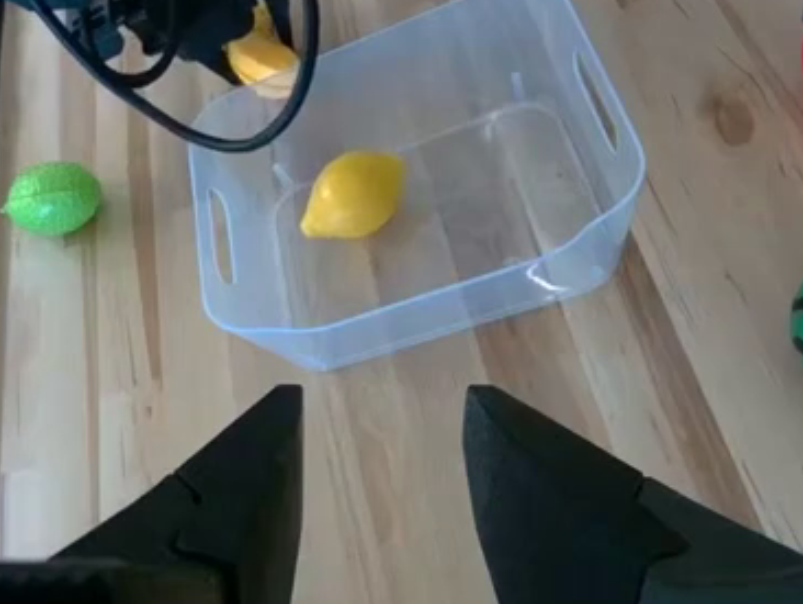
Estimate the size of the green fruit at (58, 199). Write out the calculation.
True span ≈ 5.8 cm
Edge pixels: (7, 199), (99, 199)
Apparent span = 99 - 7 = 92 px
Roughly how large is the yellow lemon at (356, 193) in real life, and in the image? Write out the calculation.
True span ≈ 4.9 cm
Edge pixels: (312, 193), (402, 193)
Apparent span = 402 - 312 = 90 px
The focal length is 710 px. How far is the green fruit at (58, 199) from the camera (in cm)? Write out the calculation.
Distance from the camera = focal length × true span / apparent span = 710 × 5.8 / 92 = 44.8 cm
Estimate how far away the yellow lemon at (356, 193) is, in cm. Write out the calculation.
Distance from the camera = focal length × true span / apparent span = 710 × 4.9 / 90 = 38.7 cm
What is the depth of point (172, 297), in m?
0.421
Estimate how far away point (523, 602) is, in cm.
8.3
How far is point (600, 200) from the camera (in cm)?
35.5
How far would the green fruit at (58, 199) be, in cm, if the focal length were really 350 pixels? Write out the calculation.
Distance from the camera = focal length × true span / apparent span = 350 × 5.8 / 92 = 22.1 cm
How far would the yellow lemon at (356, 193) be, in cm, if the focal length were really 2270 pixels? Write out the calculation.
Distance from the camera = focal length × true span / apparent span = 2270 × 4.9 / 90 = 123.6 cm
